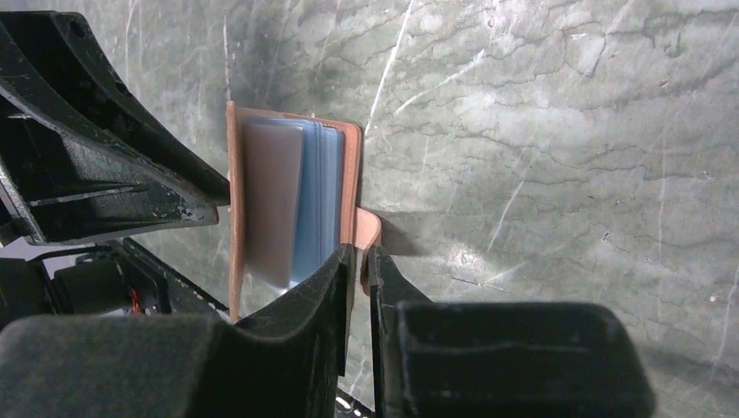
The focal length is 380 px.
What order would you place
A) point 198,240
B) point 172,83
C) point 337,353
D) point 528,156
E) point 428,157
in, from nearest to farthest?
point 337,353, point 528,156, point 428,157, point 172,83, point 198,240

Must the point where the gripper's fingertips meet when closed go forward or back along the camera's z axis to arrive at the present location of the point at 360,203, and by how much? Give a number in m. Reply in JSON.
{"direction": "forward", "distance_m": 0.044}

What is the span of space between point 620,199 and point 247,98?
209mm

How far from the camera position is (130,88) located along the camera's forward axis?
1.160ft

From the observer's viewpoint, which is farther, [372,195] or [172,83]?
[172,83]

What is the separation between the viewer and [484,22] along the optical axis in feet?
0.450

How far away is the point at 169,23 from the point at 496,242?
28.8 centimetres

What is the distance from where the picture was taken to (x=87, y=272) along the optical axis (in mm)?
405

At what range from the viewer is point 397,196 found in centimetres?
17.8

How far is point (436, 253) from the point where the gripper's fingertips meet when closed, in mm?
39

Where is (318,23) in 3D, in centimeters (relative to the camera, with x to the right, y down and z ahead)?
(-2.9, -9.1, 18.8)

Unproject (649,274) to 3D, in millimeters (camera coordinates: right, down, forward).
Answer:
(87, 22, 120)

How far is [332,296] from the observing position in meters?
0.098

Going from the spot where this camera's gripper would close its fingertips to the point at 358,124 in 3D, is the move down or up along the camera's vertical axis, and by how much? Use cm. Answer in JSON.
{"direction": "up", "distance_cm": 5.9}

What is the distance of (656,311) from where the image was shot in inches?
4.75

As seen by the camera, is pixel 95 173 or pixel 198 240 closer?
pixel 95 173

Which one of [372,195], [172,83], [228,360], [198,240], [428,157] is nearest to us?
[228,360]

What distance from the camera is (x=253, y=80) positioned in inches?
9.09

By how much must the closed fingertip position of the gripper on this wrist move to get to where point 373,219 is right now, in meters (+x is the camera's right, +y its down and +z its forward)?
(0.004, -0.012, 0.038)

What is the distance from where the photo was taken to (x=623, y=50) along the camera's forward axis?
4.44 inches

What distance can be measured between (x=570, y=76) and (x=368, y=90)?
8.7cm

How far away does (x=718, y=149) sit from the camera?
104 millimetres

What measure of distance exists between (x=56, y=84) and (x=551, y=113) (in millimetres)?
228

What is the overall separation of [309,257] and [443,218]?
3.34 inches

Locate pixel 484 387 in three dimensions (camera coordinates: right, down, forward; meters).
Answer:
(0.009, 0.014, 0.030)

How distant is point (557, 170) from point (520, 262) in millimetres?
38
